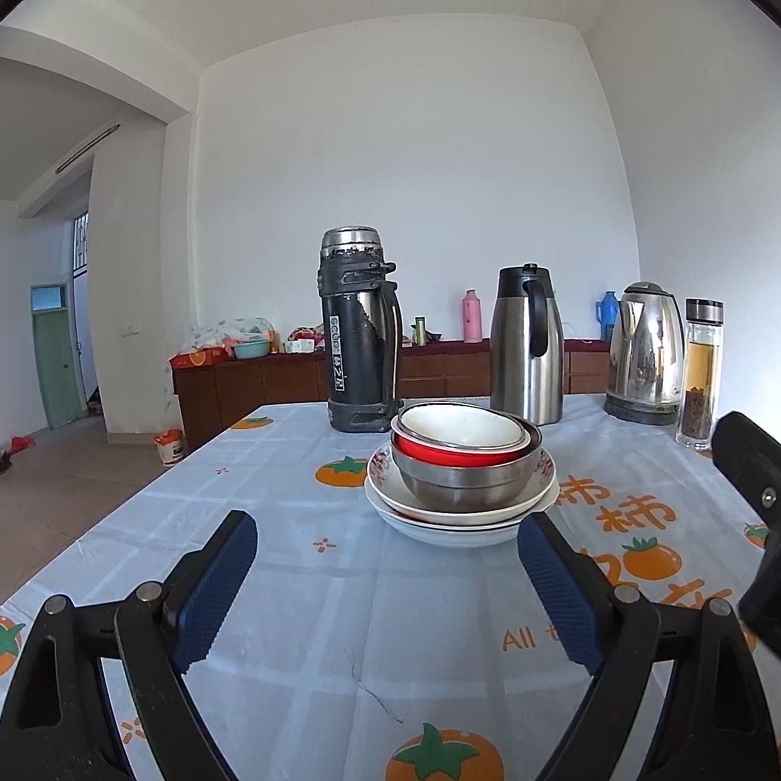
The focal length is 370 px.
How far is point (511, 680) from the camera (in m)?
0.15
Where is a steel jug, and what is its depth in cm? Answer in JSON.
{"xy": [526, 348], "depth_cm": 53.6}
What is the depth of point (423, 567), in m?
0.26
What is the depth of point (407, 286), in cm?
248.9
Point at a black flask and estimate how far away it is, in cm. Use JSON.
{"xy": [361, 330], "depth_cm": 55.1}
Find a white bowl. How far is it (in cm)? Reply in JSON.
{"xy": [463, 428], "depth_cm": 32.7}
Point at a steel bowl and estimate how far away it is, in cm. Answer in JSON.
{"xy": [463, 484], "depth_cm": 25.8}
